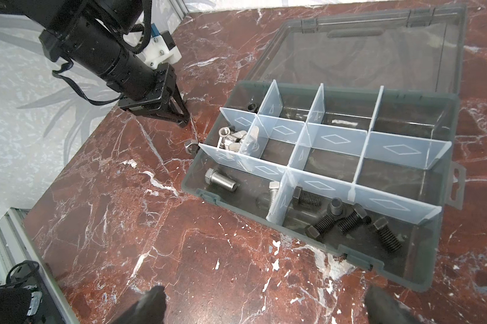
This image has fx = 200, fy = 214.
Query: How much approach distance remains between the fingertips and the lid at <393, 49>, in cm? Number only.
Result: 31.8
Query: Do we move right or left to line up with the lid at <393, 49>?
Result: right
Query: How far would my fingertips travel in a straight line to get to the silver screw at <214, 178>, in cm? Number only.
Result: 23.9
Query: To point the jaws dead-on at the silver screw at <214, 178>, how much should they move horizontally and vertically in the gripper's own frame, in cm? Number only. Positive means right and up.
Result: -7.3, -5.2
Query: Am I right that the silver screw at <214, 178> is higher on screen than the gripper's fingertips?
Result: yes
